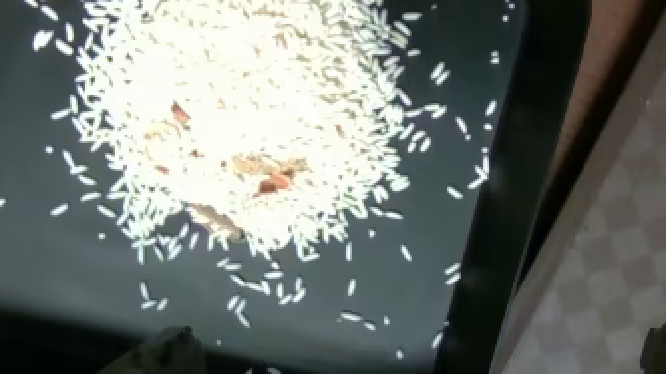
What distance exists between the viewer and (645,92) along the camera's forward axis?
21.1cm

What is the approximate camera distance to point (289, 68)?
0.716ft

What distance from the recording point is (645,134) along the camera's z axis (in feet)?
0.707

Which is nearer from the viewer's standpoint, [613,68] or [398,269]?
[613,68]

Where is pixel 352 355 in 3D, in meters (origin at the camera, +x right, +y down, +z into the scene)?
(0.008, 0.062, 0.246)

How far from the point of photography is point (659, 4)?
0.205m

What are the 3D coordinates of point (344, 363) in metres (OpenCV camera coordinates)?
(0.005, 0.065, 0.247)

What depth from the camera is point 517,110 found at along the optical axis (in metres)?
0.216

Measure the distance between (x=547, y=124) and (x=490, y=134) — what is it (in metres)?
0.021

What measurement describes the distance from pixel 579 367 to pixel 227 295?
13.3 cm

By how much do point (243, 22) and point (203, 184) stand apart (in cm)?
5.7

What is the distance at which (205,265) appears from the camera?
0.241 m

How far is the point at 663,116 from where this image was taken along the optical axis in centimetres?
21.3

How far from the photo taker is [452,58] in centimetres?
21.5

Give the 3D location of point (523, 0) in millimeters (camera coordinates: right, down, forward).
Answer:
(64, -63, 208)

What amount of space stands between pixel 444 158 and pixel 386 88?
0.032 m

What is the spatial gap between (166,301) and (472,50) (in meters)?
0.141

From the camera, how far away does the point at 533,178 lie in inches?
8.33

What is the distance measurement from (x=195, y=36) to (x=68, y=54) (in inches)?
1.73

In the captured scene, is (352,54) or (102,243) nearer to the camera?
(352,54)

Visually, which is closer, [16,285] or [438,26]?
[438,26]
